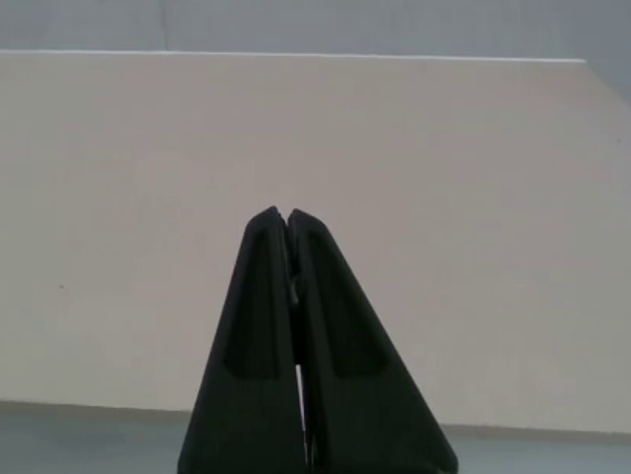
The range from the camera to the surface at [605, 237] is 477 millimetres.
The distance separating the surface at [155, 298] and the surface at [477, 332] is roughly 242 millimetres.
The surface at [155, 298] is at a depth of 374 millimetres.
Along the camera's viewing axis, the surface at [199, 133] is 551 millimetres out.
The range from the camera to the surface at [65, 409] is 304 millimetres.
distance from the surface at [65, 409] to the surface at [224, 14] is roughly 593 millimetres
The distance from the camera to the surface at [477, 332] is 382 millimetres.
